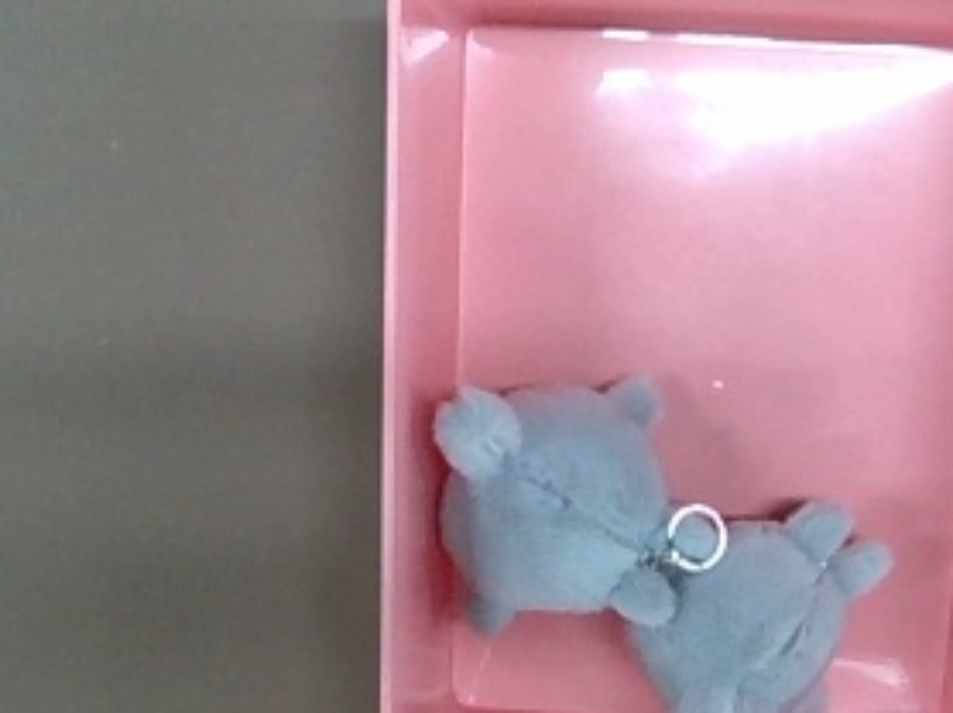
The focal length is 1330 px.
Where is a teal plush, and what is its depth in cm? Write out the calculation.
Position in the image: (553, 495)
Edge pixels: (546, 390), (561, 612)
Span in the image = sqrt((561 - 546)^2 + (612 - 390)^2) = 223 px
True span: about 8.7 cm
Depth = focal length * true span / span in the image = 1330 * 8.7 / 223 = 51.9 cm
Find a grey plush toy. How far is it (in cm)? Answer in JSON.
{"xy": [738, 659], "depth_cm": 51.4}
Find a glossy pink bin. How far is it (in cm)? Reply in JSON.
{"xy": [776, 193], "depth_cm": 55.1}
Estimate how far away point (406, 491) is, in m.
0.497
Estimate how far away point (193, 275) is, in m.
0.558
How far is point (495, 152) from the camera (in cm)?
54.9
